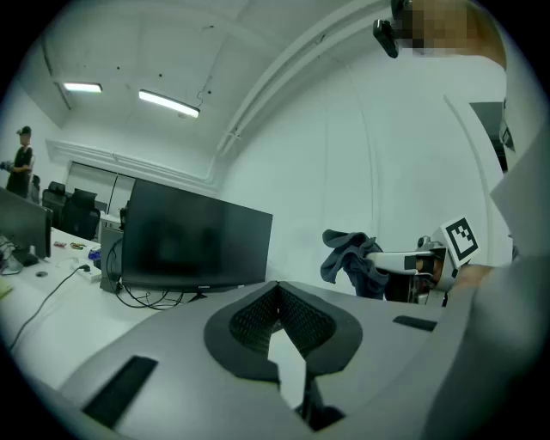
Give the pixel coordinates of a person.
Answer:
[21,158]

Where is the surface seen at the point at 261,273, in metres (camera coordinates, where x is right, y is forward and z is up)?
(-0.072, 0.630, -0.275)

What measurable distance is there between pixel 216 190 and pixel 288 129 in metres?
2.569

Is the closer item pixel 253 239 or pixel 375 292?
pixel 375 292

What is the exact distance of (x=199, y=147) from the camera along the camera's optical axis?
2743 mm

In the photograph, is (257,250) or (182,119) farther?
(182,119)

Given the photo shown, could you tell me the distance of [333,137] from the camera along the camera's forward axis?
77.2cm

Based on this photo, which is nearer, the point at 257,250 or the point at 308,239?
the point at 257,250

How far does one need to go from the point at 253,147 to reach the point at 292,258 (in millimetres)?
2071

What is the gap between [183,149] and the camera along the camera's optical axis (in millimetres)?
2536

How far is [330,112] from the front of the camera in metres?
0.834

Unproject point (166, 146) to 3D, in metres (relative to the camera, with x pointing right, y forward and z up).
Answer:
(-2.590, 2.279, 1.739)

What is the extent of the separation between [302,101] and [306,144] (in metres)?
0.784

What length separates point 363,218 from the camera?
54.7 centimetres

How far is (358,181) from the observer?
0.594 m

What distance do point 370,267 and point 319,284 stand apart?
0.579 meters

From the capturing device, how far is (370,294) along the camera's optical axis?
0.167 metres

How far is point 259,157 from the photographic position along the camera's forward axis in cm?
175.5
